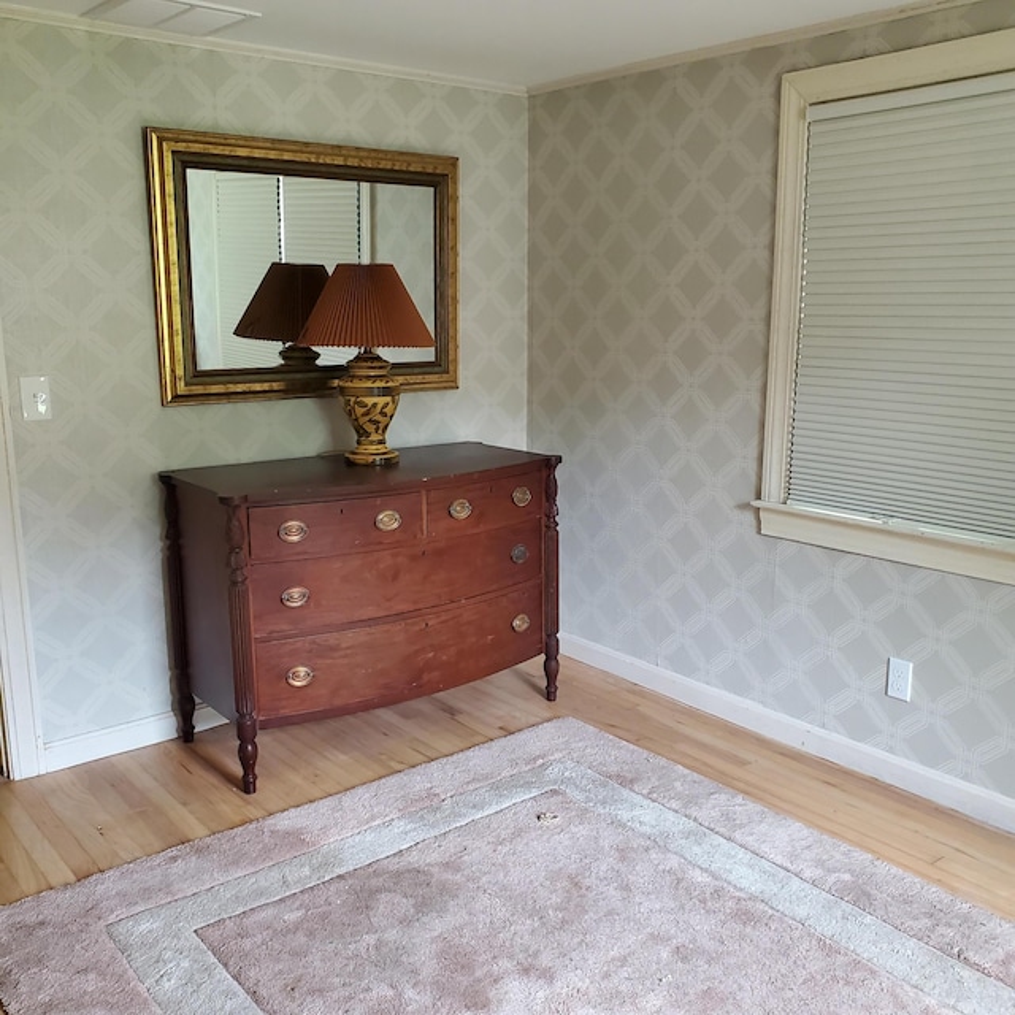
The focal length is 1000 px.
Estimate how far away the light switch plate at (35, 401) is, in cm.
294.5
